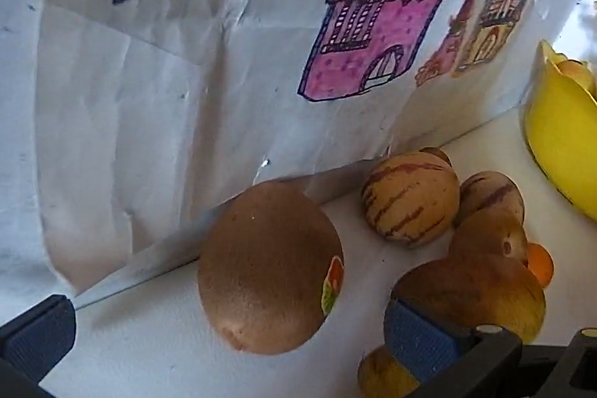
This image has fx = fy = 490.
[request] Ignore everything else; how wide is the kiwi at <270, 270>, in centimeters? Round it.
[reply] Around 5 cm across.
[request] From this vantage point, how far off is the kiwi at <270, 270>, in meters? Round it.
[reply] The kiwi at <270, 270> sits about 0.16 m away.
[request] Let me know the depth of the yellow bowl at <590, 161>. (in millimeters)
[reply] 338 mm from the camera.
